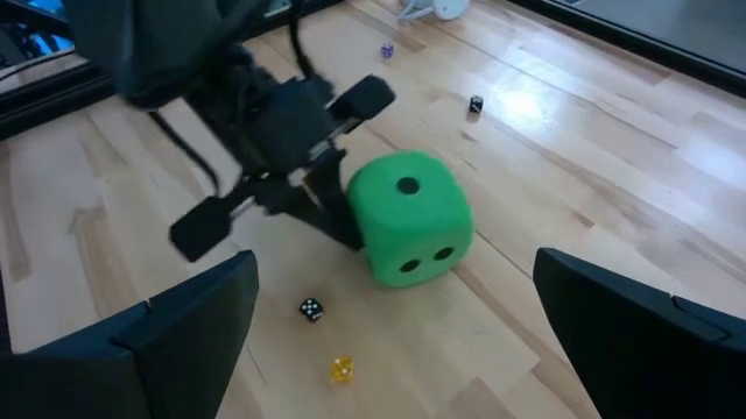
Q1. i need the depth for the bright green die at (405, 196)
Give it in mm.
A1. 269 mm.

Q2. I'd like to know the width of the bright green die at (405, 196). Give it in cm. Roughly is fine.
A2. 8 cm.

